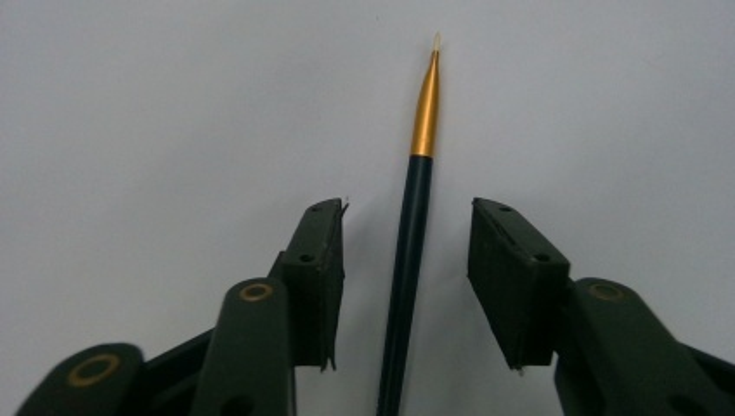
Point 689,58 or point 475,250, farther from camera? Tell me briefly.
When point 689,58 and point 475,250 are compared by camera distance, the farther is point 689,58.

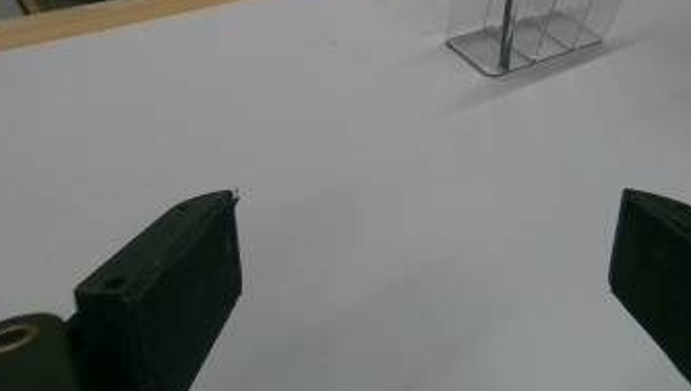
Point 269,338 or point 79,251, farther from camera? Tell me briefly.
When point 269,338 and point 79,251 are compared by camera distance, the farther is point 79,251.

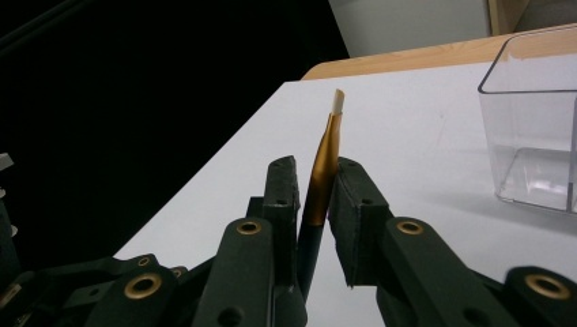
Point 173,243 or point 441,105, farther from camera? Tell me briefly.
When point 173,243 and point 441,105 are compared by camera distance, the farther is point 173,243.

